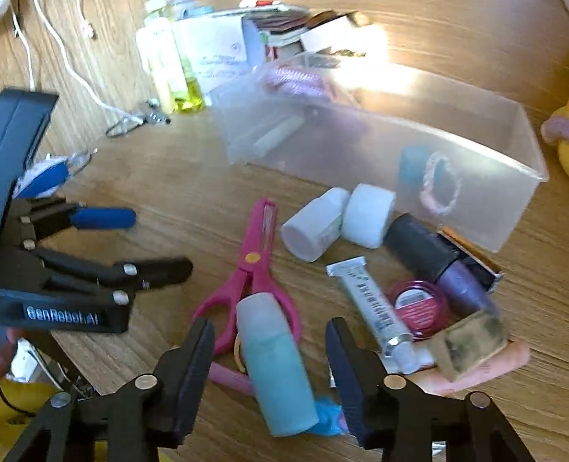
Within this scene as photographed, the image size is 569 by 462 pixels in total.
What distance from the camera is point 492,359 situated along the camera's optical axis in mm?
109

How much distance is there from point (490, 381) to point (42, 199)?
32.2 centimetres

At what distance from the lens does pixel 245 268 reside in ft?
0.581

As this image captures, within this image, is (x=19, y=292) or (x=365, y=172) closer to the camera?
(x=19, y=292)

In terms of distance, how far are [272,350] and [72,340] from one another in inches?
5.65

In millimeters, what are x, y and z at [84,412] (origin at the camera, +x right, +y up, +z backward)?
(-54, -49, -56)

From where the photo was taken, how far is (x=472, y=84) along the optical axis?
327 millimetres

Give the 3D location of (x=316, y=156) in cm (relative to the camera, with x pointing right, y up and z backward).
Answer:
(2.5, 5.8, -22.5)

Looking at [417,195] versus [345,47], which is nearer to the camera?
[417,195]

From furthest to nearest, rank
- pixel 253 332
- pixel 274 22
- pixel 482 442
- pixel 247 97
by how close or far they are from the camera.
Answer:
pixel 274 22, pixel 247 97, pixel 253 332, pixel 482 442

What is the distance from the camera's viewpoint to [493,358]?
109 mm

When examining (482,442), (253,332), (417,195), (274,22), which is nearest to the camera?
(482,442)

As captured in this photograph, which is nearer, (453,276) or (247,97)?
(453,276)

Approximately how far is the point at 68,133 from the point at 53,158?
0.062 metres

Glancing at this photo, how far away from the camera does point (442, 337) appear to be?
0.115 m

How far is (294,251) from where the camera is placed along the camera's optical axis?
0.604 feet

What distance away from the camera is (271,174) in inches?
10.36

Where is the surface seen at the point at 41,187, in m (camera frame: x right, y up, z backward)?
(-0.312, 0.065, -0.286)

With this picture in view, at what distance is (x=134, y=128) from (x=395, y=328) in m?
0.447

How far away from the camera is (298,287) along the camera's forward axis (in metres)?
0.174

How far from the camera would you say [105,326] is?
110 mm

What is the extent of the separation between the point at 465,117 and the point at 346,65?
143mm

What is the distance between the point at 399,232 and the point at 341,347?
0.316ft
